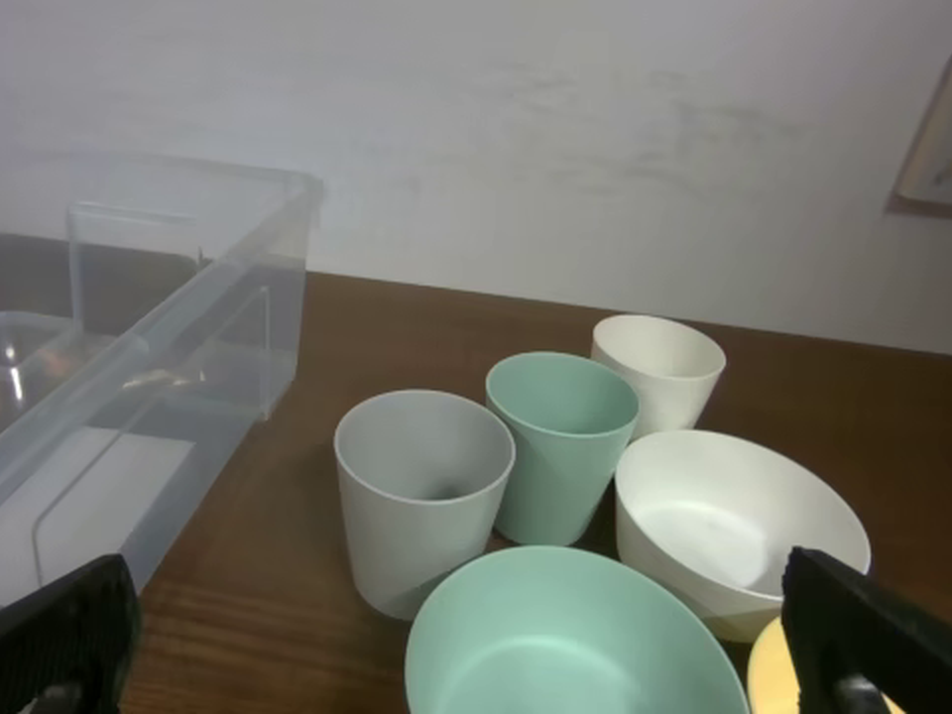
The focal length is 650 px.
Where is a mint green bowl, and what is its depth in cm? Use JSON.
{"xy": [550, 633], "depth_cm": 27.8}
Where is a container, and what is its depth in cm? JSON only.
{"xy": [60, 308], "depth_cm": 48.3}
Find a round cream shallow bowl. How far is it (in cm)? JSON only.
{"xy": [720, 504], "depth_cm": 36.7}
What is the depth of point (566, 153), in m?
0.562
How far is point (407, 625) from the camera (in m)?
0.288
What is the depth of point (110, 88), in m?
0.566
